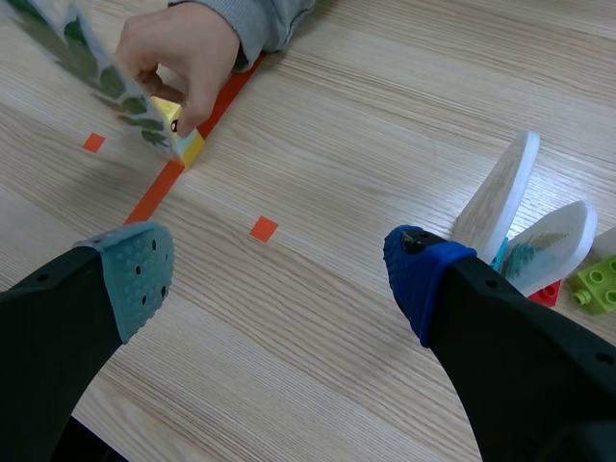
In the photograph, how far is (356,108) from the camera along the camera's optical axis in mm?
374

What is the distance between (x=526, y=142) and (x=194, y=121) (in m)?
0.27

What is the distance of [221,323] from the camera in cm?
31.5

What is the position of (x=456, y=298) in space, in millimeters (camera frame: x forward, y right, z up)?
(95, 36, -18)

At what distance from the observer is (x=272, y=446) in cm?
27.8

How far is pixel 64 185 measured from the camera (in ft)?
1.26

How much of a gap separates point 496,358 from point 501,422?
1.3 centimetres

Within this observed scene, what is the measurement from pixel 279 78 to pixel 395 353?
0.30 m

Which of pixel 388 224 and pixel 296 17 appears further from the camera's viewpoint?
pixel 296 17

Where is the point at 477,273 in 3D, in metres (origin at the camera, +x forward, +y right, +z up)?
(0.093, 0.041, -0.011)

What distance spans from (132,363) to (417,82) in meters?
0.37

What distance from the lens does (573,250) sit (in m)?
0.19

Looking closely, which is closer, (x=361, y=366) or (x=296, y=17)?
(x=361, y=366)

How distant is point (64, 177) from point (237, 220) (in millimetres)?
200

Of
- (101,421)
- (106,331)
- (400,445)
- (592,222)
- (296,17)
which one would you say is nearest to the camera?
(106,331)

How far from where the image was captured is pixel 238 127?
0.38 meters

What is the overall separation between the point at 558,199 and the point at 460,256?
0.912 feet

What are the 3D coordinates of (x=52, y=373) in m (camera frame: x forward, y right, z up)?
(0.081, -0.057, -0.032)

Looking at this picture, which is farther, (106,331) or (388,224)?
(388,224)

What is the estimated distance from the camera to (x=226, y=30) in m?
0.32

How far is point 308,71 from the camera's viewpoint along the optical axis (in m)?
0.40

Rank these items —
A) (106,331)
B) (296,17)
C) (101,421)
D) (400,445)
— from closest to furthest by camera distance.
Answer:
(106,331) < (400,445) < (101,421) < (296,17)

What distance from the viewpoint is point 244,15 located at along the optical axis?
1.087 ft
